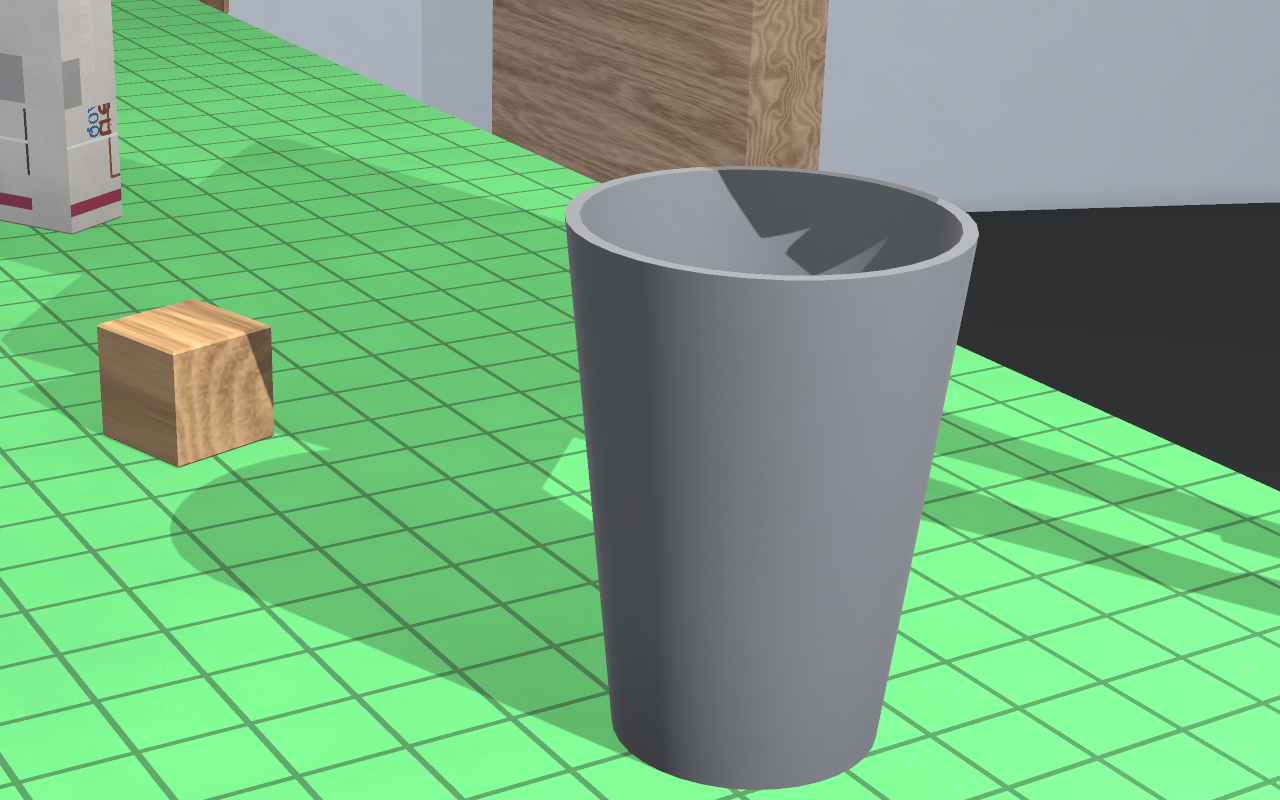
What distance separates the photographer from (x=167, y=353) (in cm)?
58.6

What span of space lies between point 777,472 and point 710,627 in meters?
0.038

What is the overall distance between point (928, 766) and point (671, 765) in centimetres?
5.5

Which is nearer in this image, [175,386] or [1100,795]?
[1100,795]

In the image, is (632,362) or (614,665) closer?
(632,362)

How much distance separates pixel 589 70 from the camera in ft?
8.980

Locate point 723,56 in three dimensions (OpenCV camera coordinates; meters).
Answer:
(0.095, -0.391, 2.481)

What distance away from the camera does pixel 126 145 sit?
3.039 feet

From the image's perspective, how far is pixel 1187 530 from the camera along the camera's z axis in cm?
57.9

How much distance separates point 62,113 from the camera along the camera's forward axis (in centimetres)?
78.4

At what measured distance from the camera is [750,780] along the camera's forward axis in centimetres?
44.6

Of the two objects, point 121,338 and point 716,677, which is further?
point 121,338

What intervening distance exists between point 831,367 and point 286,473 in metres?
0.233

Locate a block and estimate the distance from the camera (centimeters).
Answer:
(186,381), 59.0 centimeters

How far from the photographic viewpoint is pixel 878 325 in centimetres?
40.5

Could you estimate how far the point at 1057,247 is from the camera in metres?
3.913

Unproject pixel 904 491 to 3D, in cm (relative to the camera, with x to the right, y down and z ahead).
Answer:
(5.2, 1.8, 43.0)

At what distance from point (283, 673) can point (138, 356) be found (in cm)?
14.2
